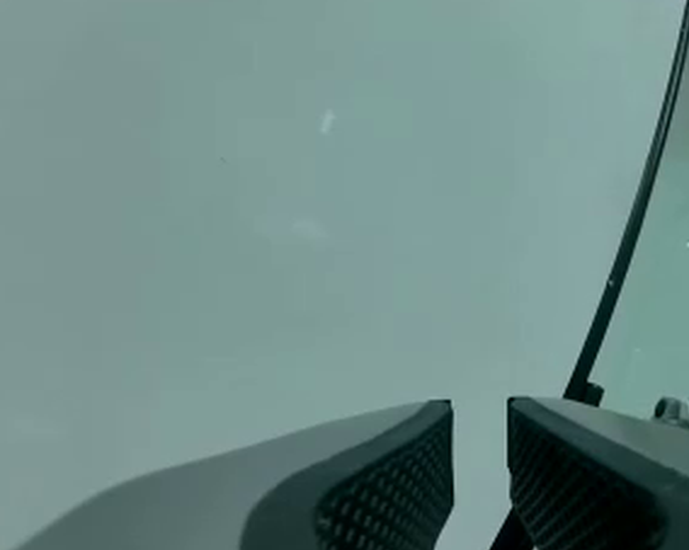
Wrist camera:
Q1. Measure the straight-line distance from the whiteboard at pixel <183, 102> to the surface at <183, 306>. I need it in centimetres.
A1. 12.0

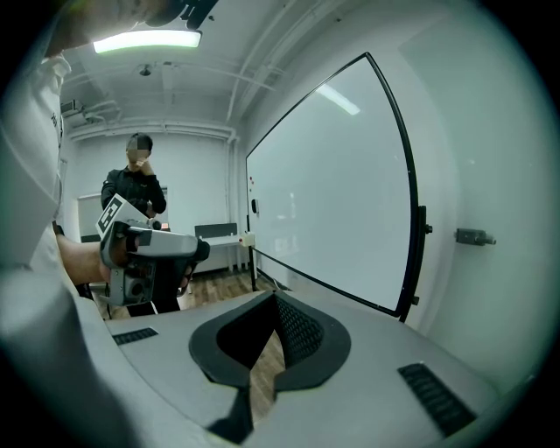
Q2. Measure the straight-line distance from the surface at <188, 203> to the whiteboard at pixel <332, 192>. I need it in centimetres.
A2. 252.7

